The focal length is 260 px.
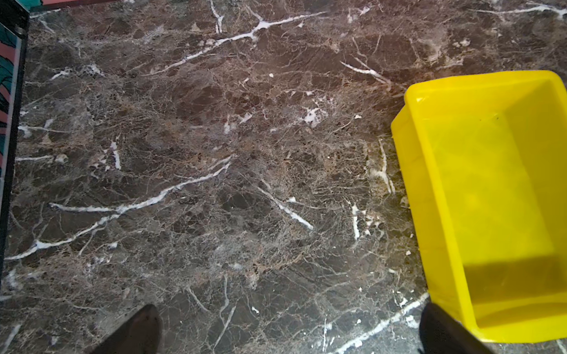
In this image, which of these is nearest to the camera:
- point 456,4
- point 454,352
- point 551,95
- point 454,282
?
point 454,352

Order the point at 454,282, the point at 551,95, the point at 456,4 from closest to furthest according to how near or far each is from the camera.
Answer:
the point at 454,282 → the point at 551,95 → the point at 456,4

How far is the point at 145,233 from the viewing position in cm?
32.6

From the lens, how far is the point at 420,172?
0.944ft

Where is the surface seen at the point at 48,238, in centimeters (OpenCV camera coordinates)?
(-28.1, 6.9, 32.6)

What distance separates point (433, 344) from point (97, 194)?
37.9 cm

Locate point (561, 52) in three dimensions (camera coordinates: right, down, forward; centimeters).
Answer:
(41.8, -17.5, 38.2)

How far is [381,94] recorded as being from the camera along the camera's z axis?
36.9cm

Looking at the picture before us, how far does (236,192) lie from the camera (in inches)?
13.27

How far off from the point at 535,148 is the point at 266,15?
40.1 cm

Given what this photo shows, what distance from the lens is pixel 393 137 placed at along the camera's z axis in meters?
0.347

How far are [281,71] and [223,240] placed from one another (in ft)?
0.761

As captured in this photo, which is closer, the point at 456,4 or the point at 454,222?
the point at 454,222

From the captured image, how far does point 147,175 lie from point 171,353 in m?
0.195

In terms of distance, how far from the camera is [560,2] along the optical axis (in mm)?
404

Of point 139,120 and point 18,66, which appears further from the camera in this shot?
point 18,66

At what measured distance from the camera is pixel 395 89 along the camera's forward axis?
14.58 inches

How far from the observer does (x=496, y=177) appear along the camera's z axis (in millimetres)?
332

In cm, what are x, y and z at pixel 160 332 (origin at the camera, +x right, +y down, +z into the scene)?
(-13.5, 15.9, 30.0)

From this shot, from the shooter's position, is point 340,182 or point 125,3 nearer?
point 340,182

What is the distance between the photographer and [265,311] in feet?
0.995

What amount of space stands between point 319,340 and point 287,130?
0.780 feet

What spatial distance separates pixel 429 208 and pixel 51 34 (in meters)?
0.567
